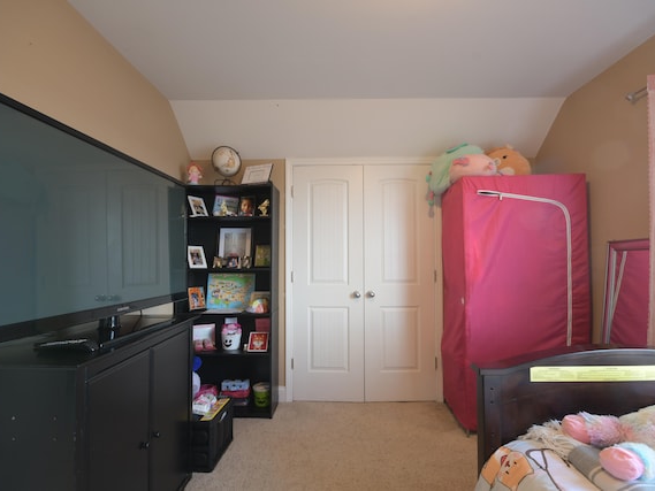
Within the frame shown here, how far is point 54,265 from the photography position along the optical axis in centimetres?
110

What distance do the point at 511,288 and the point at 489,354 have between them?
468 mm

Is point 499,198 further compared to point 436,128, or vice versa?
point 436,128

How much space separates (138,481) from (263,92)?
90.5 inches

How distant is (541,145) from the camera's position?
8.41 feet

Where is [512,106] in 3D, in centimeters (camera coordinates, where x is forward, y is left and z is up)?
(234, -141, 106)

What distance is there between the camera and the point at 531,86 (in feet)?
7.10

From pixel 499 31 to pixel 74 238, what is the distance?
7.18 feet

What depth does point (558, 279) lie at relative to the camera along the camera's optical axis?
207 cm

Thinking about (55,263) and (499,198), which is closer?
(55,263)

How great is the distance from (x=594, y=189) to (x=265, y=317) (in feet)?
8.20

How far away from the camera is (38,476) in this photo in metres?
0.93

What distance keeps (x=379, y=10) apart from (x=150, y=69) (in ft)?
4.76

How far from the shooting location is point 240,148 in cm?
263

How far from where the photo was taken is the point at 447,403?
248 centimetres

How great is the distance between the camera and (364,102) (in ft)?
7.74

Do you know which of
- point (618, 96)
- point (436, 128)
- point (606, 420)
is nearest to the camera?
point (606, 420)

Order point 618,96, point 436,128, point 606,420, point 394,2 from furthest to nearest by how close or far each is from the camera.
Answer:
point 436,128, point 618,96, point 394,2, point 606,420

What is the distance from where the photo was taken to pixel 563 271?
2.06m

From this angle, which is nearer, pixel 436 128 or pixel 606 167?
pixel 606 167

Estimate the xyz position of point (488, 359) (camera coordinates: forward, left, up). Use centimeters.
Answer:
(205, -107, -76)

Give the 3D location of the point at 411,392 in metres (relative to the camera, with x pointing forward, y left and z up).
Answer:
(2.58, -0.70, -1.22)

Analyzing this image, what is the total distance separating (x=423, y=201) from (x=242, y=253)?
1568 millimetres
